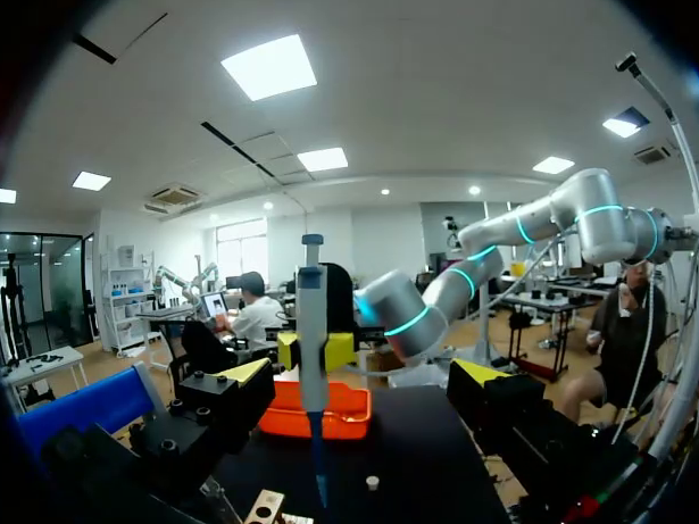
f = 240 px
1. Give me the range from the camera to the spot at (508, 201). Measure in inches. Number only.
196.5
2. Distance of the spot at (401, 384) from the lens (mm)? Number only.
1753
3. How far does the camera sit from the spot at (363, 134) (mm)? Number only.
2500
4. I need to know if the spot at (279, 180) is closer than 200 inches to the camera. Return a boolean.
True
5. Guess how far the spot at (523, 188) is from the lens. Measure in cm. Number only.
386.8
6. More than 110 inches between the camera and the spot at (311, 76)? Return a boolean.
False
